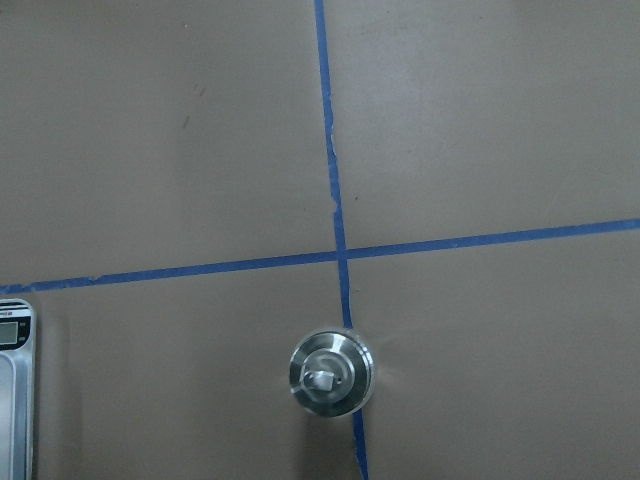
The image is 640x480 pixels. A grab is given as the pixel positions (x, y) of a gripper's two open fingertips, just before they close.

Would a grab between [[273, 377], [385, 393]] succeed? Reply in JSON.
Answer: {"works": true}

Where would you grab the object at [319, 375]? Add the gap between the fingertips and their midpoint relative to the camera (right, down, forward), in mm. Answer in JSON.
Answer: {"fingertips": [[285, 338], [376, 408]], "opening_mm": 76, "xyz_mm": [6, 90, 310]}

